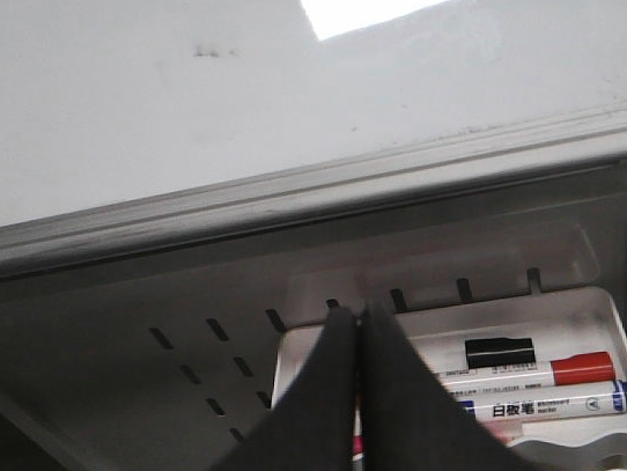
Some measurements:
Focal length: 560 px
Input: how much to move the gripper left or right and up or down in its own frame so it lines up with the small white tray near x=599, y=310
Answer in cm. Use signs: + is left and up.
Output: [-13.8, -10.6]
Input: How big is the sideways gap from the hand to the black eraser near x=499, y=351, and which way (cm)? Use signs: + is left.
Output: -8.2
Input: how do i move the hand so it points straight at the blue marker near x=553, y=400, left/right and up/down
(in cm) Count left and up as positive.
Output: [-10.2, -13.6]
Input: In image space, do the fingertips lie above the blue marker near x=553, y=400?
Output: yes
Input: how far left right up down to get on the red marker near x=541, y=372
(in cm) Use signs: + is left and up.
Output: [-10.1, -13.0]
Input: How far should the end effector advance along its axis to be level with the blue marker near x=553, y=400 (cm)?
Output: 14.2
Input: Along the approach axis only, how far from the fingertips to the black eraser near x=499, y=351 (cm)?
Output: 17.6
